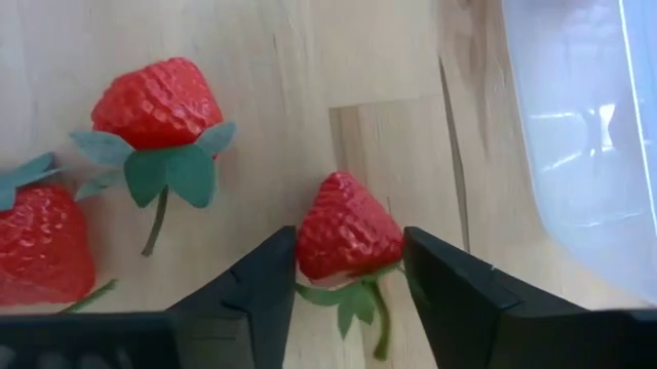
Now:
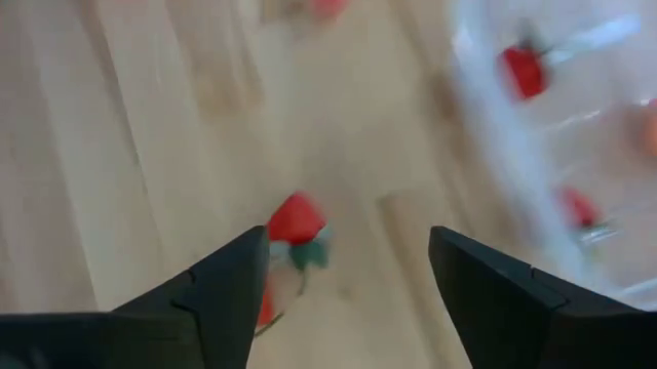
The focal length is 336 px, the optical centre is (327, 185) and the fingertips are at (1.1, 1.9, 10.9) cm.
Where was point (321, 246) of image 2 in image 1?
[209, 158]
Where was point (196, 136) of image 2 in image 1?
out of view
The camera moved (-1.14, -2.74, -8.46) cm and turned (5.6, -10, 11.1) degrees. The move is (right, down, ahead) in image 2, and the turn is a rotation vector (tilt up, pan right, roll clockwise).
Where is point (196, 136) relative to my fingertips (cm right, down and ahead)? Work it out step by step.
Match in image 1: out of view, so can't triangulate
Estimated depth: about 21.3 cm
Right of the camera = (x - centre x) * depth / focal length = (196 - 327) * 21.3 / 336 = -8.3 cm
Down from the camera = (y - centre y) * depth / focal length = (136 - 185) * 21.3 / 336 = -3.1 cm
Offset = (right, down, depth) - fingertips = (-8.3, -3.1, 21.3) - (1.1, 1.9, 10.9) = (-9.4, -5.0, 10.4) cm
Between the fingers? no
